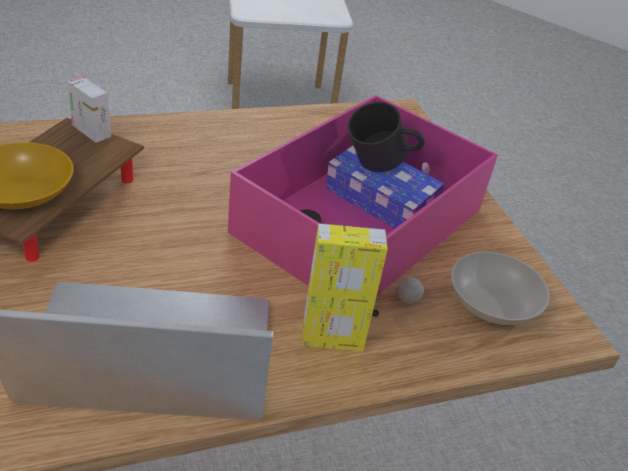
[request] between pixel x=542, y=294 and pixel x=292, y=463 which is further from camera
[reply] Pixel x=292, y=463.
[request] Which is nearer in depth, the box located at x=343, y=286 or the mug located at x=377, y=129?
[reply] The box.
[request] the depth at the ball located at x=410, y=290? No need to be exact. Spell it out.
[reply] Forty-two inches.
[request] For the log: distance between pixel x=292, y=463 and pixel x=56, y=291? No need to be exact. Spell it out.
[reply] Thirty-five inches.
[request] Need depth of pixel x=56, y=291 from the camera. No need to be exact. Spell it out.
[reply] Forty inches.
